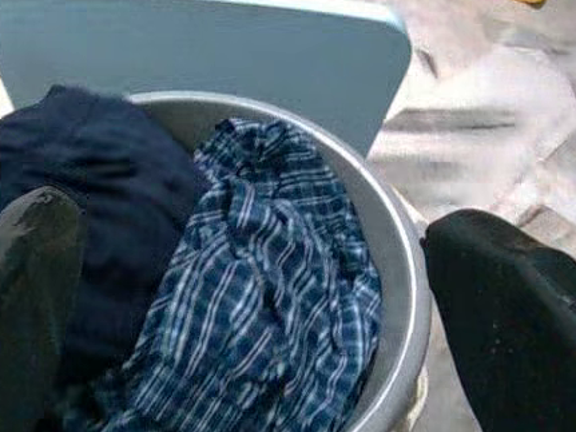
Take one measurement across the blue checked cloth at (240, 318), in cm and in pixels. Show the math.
True size ≈ 14.7 cm
Edge pixels: (163, 280), (362, 379)
Size in pixels = √((362 − 163)² + (379 − 280)²) = 222 px
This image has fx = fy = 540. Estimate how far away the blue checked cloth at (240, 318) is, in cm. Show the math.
Depth = focal length × true size / size in pixels = 540 × 14.7 / 222 = 35.8 cm
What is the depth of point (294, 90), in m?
0.511
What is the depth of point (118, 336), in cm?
33.5
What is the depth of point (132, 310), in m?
0.339
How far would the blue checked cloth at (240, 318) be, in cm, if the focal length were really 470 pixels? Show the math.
Depth = focal length × true size / size in pixels = 470 × 14.7 / 222 = 31.1 cm
